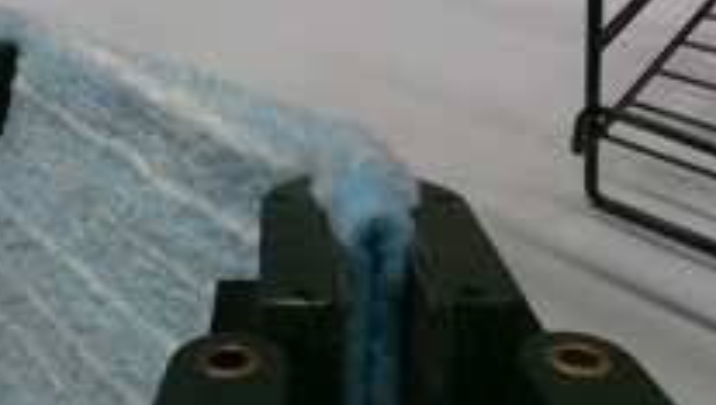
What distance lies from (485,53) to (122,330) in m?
0.237

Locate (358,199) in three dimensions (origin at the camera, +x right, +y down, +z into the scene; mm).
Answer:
(0, 0, 95)

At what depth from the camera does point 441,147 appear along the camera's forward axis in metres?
0.299

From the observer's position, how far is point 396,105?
32.1cm

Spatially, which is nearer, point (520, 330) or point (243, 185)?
point (520, 330)

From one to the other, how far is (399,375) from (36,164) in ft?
0.347

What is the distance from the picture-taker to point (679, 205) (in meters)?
0.260

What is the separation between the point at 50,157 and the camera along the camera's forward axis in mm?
158

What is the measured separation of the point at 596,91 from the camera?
230 millimetres

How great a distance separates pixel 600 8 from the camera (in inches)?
8.32

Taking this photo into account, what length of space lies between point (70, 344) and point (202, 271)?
1.49 inches

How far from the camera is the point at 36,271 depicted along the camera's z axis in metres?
0.154

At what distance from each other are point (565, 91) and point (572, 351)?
0.251m

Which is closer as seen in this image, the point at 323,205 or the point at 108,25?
the point at 323,205

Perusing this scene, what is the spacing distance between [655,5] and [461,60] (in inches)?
3.39

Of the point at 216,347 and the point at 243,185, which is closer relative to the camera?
the point at 216,347

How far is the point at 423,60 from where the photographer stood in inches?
13.30

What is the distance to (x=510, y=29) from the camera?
1.120ft

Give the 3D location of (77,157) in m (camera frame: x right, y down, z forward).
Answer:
(-0.060, -0.010, 0.155)

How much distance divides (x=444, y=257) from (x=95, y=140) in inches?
3.77

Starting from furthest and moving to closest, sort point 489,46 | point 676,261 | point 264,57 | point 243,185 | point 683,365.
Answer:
point 264,57 > point 489,46 > point 676,261 > point 683,365 > point 243,185

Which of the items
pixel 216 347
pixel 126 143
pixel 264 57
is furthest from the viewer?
pixel 264 57

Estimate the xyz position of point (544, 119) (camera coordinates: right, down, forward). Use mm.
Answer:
(72, -32, 299)
